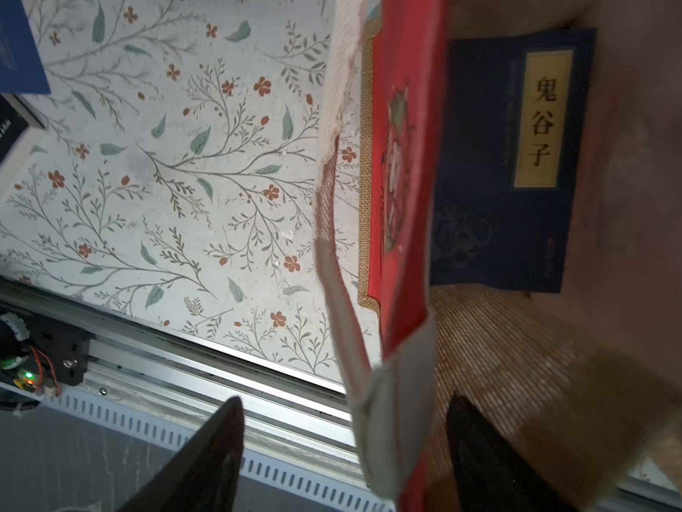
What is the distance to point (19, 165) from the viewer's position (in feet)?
1.083

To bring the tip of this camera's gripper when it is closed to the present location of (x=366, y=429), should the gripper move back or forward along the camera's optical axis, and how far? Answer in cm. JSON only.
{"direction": "back", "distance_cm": 2.7}

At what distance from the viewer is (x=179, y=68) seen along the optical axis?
296 mm

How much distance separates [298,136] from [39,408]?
47.0 centimetres

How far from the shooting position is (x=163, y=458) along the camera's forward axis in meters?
0.383

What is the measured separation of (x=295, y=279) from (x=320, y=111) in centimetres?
16.5

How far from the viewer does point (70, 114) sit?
317 millimetres

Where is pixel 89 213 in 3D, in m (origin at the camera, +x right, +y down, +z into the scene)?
(-0.284, -0.045, 0.336)

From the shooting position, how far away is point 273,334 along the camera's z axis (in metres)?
0.337

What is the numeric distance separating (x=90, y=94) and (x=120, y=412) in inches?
13.85

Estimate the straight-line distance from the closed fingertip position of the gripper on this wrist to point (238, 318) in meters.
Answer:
0.273

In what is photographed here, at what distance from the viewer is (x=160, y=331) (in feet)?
1.159

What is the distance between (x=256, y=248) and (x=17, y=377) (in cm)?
33.6

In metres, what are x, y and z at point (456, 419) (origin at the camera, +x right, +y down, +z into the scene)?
(0.034, 0.045, 0.084)

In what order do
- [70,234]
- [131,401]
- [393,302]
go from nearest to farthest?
[393,302] → [70,234] → [131,401]

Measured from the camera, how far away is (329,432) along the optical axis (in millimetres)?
349

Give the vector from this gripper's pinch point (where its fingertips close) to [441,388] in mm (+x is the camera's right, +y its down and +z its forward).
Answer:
(39, 4, 27)

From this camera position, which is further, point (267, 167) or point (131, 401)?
point (131, 401)

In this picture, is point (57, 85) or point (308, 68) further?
point (57, 85)

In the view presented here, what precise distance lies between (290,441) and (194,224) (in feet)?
0.870

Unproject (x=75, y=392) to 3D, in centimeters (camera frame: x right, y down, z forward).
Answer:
(-33.7, 16.2, 38.1)

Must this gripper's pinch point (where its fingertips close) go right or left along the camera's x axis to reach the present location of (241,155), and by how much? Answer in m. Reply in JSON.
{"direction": "left", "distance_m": 0.109}

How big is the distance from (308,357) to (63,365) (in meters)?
0.304

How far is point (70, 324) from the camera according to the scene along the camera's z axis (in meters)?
0.368

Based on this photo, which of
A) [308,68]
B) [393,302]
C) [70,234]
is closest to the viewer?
[393,302]

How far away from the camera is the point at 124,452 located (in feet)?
1.275

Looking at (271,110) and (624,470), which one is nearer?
(624,470)
